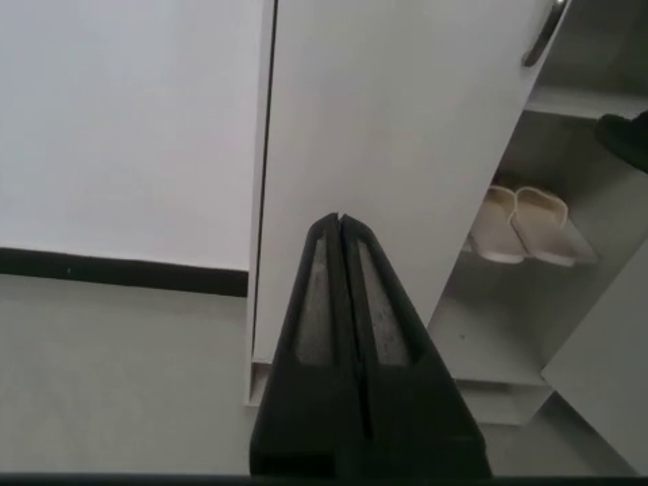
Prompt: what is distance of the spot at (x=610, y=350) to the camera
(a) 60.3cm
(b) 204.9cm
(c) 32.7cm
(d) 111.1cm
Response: a

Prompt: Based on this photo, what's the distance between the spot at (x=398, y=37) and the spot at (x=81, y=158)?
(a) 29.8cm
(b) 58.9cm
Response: b

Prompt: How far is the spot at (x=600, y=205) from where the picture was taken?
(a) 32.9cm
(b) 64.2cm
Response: b

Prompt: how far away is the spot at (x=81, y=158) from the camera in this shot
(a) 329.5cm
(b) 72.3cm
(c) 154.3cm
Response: b

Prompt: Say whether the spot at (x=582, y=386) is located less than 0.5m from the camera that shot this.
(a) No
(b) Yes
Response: a

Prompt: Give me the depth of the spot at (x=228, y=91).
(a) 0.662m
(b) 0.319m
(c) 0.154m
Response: a

